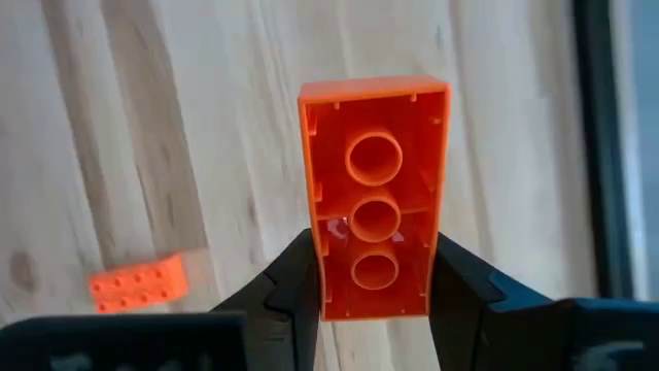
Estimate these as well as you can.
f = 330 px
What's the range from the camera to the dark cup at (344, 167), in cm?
There isn't a dark cup in this view.
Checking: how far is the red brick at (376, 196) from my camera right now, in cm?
Estimated at 8.1 cm.
